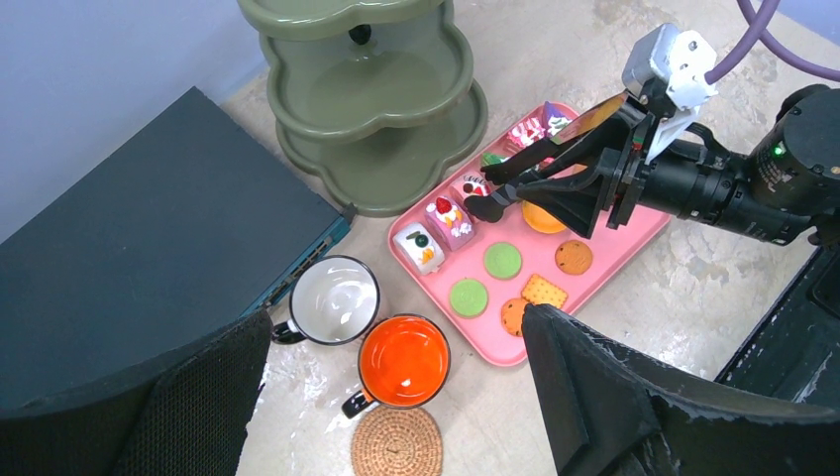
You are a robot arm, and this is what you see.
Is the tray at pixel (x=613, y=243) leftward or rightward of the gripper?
right
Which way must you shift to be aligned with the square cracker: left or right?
right
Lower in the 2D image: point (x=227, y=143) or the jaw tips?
the jaw tips
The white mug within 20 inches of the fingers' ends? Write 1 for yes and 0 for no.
1
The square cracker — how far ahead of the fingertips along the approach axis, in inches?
8.2
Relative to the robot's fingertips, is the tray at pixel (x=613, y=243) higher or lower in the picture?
higher
